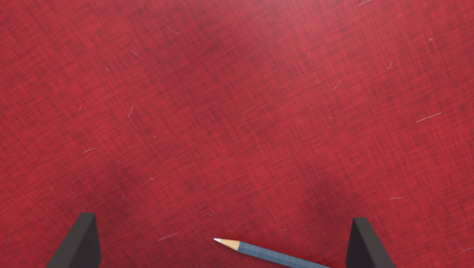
Ignoring sideways offset, the pencil is ahead of the fingertips along the gripper's axis by 10.8 cm.
Ignoring sideways offset, the spot at x=127, y=252 is ahead of the fingertips along the gripper's axis by 11.9 cm.
Ignoring sideways offset, the spot at x=17, y=33 is ahead of the fingertips along the gripper's axis by 12.6 cm.
Ignoring sideways offset, the spot at x=326, y=262 is ahead of the fingertips along the gripper's axis by 11.4 cm.
To be in line with the pencil, the fingertips should slide 3.0 cm right.
The gripper is lined up with the spot at x=326, y=262 once it moves 7.3 cm right and 11.6 cm down.
